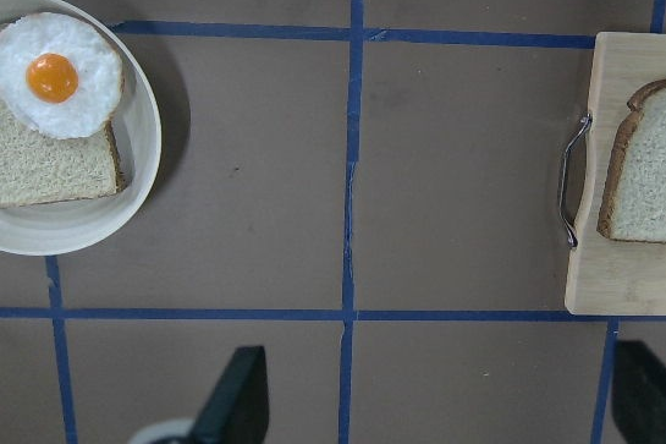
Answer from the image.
If a tool sits on the left side of the fried egg at (61, 71) in the camera's view and pushes it sideways, will the fried egg at (61, 71) move away from the gripper?
Answer: no
If the gripper must move toward the fried egg at (61, 71), should it shift right or left in the camera image?
Answer: left
